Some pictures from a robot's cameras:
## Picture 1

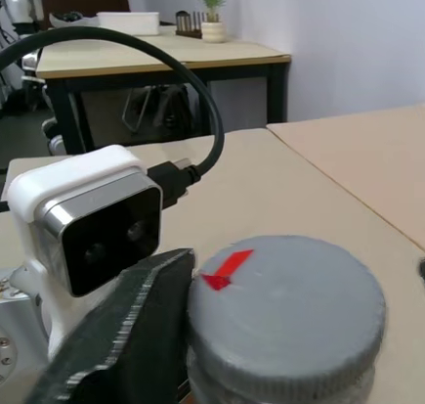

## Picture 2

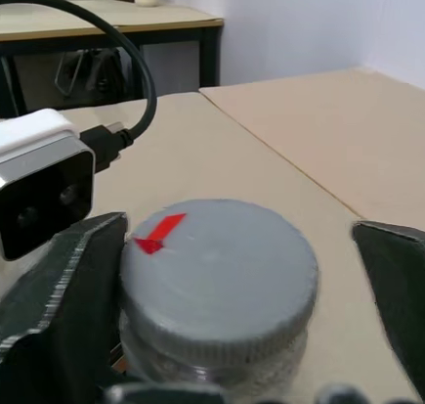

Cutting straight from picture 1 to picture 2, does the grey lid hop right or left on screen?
left

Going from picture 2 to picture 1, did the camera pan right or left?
left

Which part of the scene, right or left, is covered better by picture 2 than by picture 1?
right

